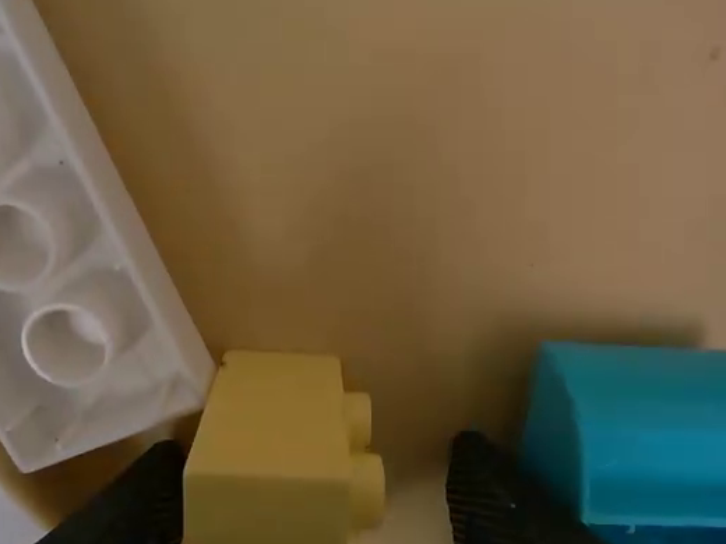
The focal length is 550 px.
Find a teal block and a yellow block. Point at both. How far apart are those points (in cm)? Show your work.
Teal block: at (654, 417), depth ≈ 7.5 cm
Yellow block: at (265, 474), depth ≈ 6.1 cm
Offset in the image plane ≈ 5.3 cm
Depth offset = 7.5 - 6.1 = 1.4 cm
Total distance = sqrt(offset in the image plane^2 + depth offset^2) = sqrt(5.3^2 + 1.4^2) = 5.5 cm
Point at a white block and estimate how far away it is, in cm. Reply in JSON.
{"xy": [9, 244], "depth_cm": 7.6}
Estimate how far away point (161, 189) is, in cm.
8.5
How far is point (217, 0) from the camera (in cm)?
7.7
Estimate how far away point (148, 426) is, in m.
0.08
